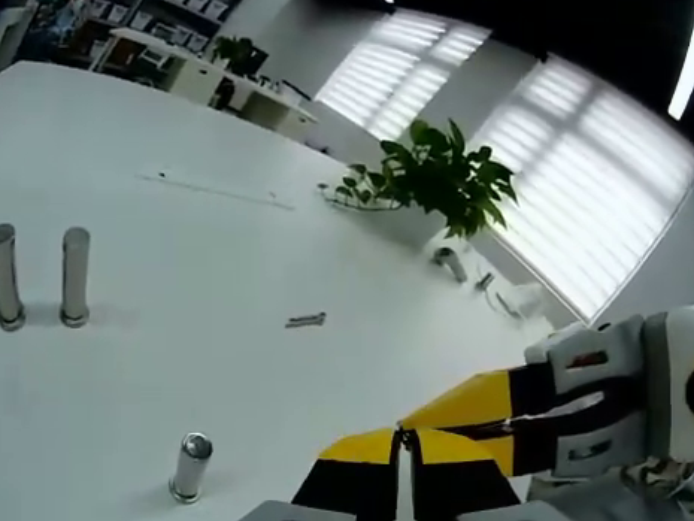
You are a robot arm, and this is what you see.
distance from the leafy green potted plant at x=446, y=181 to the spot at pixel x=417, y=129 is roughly 190 millimetres
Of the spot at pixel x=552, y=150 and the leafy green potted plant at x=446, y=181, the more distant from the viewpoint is the spot at pixel x=552, y=150.
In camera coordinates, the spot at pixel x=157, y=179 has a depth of 361 millimetres.
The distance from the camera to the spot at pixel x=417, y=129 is 836 millimetres.
